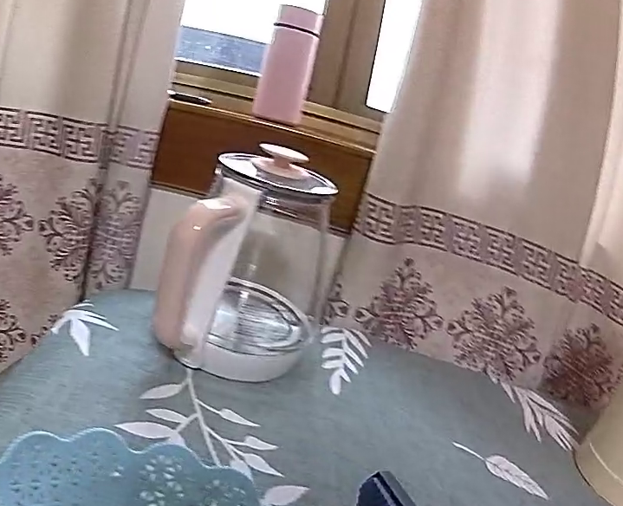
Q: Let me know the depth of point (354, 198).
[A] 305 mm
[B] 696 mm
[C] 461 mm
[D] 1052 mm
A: B
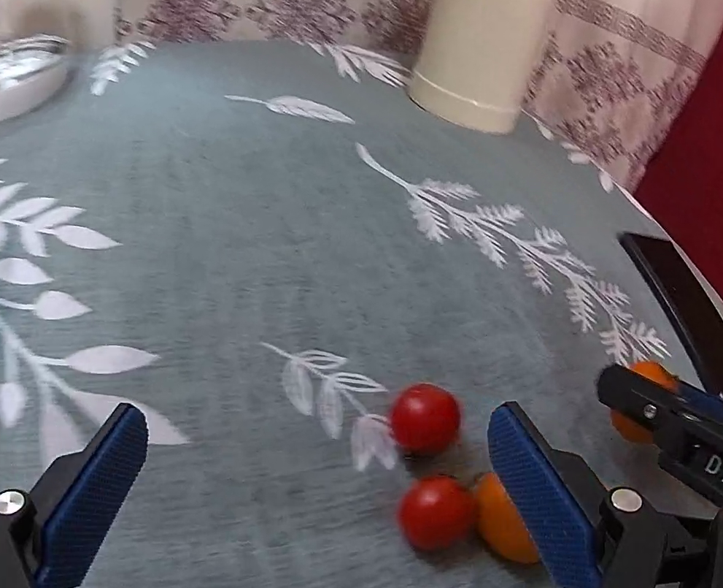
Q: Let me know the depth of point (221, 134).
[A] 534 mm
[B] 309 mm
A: B
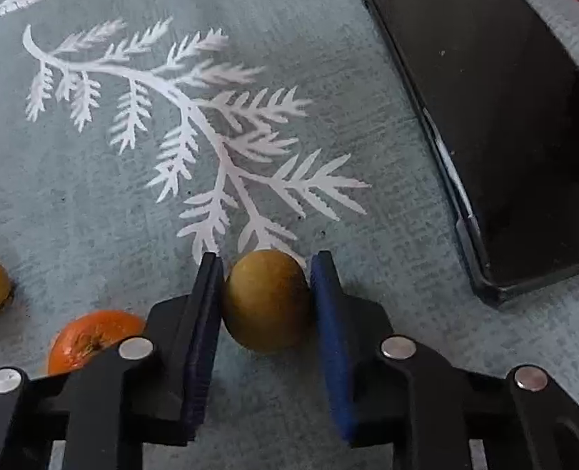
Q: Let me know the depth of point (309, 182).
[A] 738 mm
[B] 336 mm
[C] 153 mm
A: C
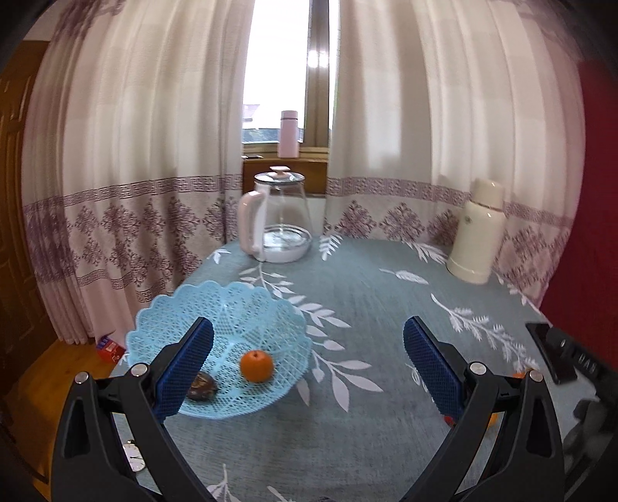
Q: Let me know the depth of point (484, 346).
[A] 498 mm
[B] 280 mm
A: B
